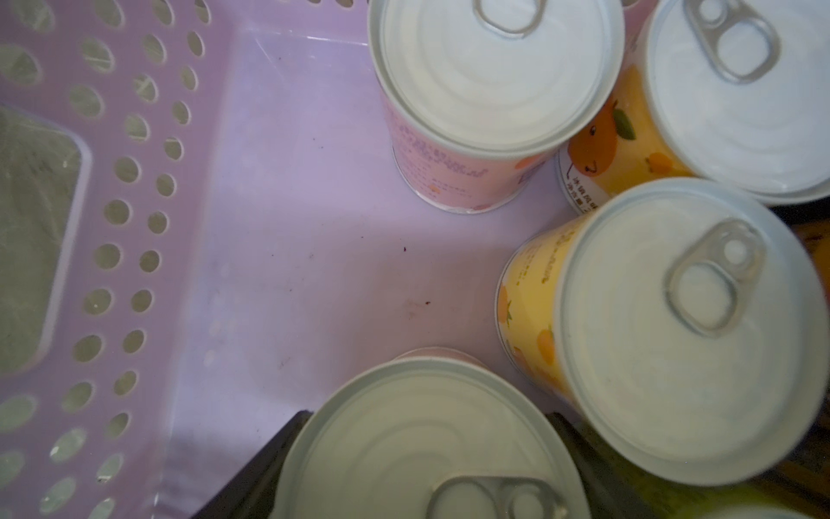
- side offset the yellow can near (691, 332): right by 7.3 cm
- the orange-fruit can near (741, 112) left/right from fingers: right by 9.3 cm
- gripper advance to level with the orange-fruit can near (741, 112): 3.3 cm
